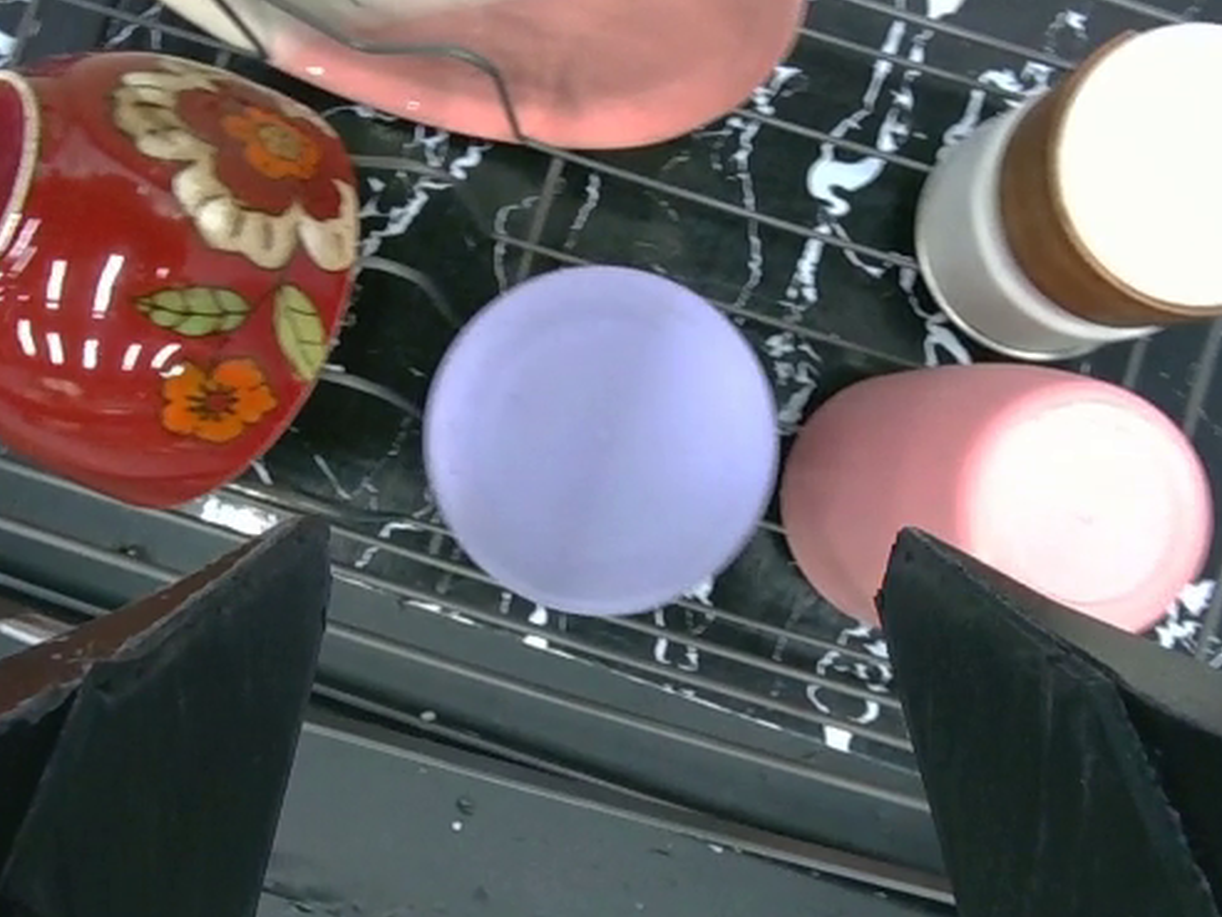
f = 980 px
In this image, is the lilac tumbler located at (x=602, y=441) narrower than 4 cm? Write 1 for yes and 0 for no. 0
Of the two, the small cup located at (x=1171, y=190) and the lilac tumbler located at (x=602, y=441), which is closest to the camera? The lilac tumbler.
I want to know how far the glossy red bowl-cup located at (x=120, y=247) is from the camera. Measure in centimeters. 19.9 cm.
